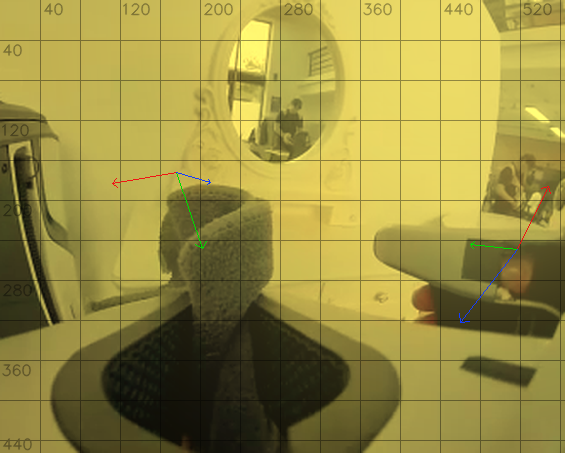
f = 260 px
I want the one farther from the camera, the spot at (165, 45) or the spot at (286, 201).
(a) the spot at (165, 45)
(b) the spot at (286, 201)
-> b
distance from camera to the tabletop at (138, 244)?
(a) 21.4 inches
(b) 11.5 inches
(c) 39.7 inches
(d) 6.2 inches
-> a
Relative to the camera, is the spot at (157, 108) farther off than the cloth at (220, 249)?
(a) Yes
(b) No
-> a
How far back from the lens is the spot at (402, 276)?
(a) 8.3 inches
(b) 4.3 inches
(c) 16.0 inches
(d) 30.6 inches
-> d
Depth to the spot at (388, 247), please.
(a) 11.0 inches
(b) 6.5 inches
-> b
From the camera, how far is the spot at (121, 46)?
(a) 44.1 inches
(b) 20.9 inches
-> b
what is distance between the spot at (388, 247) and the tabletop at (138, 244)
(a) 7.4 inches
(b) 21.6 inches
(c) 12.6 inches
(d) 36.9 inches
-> b
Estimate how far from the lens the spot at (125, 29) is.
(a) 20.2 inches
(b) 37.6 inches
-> a
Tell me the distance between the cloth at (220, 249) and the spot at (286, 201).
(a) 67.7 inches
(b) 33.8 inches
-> b
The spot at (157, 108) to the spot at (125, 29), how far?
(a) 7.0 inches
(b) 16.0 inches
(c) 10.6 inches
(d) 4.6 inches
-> c
